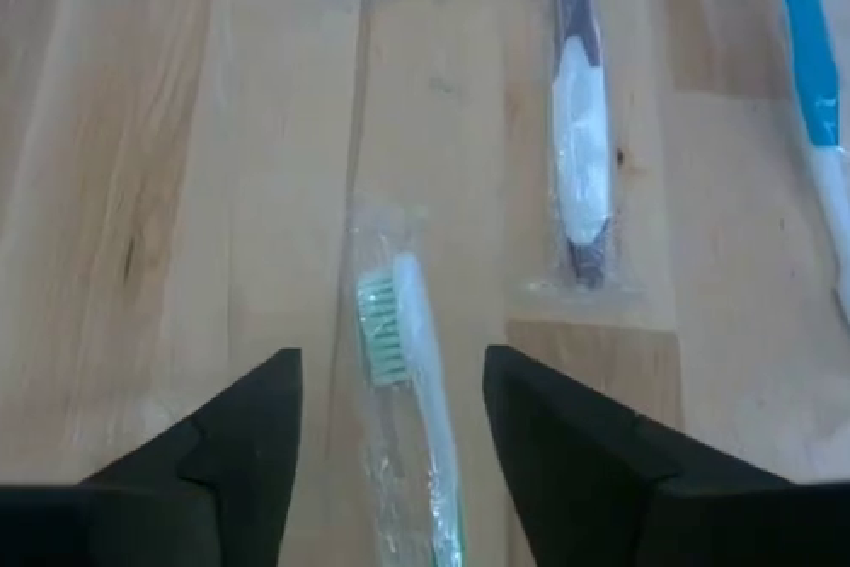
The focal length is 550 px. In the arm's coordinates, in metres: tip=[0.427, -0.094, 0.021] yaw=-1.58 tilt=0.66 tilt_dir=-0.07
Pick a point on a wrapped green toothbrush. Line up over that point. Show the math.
Wrapped green toothbrush: at (401, 382)
Going straight down, the gripper lands at: (385, 378)
Error right in the image ≈ 0.004 m
Error up in the image ≈ -0.001 m
Image right, in the arm's axes = (cos(yaw), sin(yaw)) = (cos(-1.58), sin(-1.58)) = (-0.009, -1.000)
Image up, in the arm's axes = (-sin(yaw), cos(yaw)) = (1.000, -0.009)
Move = error right · image right + error up · image up = 0.004 · (-0.009, -1.000) + (-0.001) · (1.000, -0.009) = (-0.001, -0.004) m
Goal = tip + move = (0.427, -0.094) + (-0.001, -0.004) = (0.426, -0.098) m
Length of the move = √((-0.001)² + (-0.004)²) = 0.004 m
Already lined up (within 0.02 m)? 0.004 < 0.02, so yes
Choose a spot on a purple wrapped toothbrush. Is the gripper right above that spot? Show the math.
Purple wrapped toothbrush: at (576, 125)
Going straight down, the gripper lands at: (385, 378)
Error right in the image ≈ 0.052 m
Error up in the image ≈ 0.066 m
Image right, in the arm's axes = (cos(yaw), sin(yaw)) = (cos(-1.58), sin(-1.58)) = (-0.009, -1.000)
Image up, in the arm's axes = (-sin(yaw), cos(yaw)) = (1.000, -0.009)
Move = error right · image right + error up · image up = 0.052 · (-0.009, -1.000) + 0.066 · (1.000, -0.009) = (0.066, -0.053) m
Goal = tip + move = (0.427, -0.094) + (0.066, -0.053) = (0.493, -0.147) m
Length of the move = √(0.066² + (-0.053)²) = 0.085 m
Lined up (within 0.02 m)? 0.085 ≥ 0.02, so no
